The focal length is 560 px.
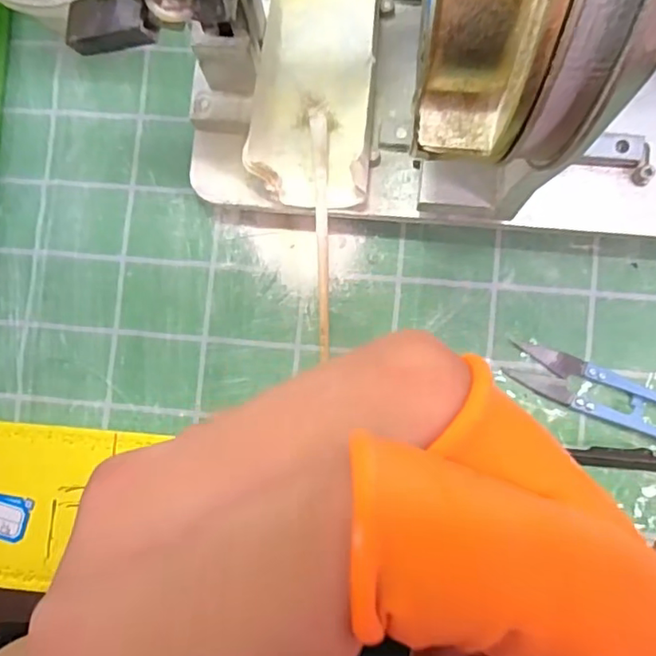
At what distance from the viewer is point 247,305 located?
293 millimetres

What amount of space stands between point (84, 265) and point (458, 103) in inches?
8.63

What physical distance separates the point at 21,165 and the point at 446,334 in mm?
243

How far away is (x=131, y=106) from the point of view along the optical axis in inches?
12.30

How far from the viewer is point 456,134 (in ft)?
0.511

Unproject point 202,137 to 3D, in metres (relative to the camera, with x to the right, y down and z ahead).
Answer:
(-0.061, -0.091, 0.282)

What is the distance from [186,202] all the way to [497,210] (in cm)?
15.7

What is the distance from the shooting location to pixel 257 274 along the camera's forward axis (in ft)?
0.968

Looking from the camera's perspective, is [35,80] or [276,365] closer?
[276,365]

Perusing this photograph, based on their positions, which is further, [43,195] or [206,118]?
[43,195]

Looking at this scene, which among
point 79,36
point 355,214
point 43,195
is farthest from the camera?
point 43,195

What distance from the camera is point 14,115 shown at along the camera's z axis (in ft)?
1.031

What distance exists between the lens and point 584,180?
0.272m

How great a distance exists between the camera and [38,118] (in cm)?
31.4

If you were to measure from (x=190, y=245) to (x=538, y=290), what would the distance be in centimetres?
17.9

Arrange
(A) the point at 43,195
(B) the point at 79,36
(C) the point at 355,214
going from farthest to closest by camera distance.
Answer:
(A) the point at 43,195 > (C) the point at 355,214 > (B) the point at 79,36

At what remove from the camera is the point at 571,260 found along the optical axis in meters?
0.288

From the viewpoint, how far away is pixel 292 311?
0.957 feet

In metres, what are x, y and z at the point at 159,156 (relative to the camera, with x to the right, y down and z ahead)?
(-0.090, -0.090, 0.308)

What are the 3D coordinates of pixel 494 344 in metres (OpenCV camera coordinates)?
(0.083, 0.009, 0.284)

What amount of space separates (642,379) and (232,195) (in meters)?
0.219

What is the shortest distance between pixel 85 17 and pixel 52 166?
11.4 cm
